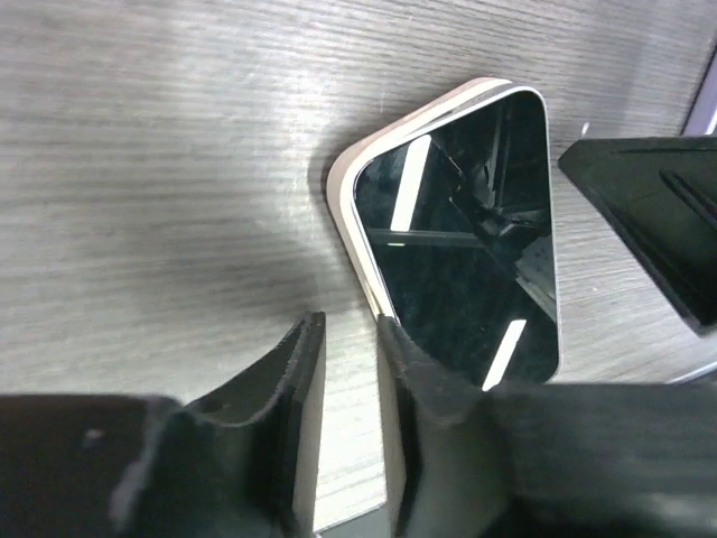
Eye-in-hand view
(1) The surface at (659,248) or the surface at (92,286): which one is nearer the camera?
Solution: surface at (92,286)
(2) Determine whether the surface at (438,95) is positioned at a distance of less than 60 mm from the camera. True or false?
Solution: false
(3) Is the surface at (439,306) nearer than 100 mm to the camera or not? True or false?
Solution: false
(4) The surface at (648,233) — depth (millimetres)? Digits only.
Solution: 152
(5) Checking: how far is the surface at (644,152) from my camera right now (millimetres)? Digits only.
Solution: 149
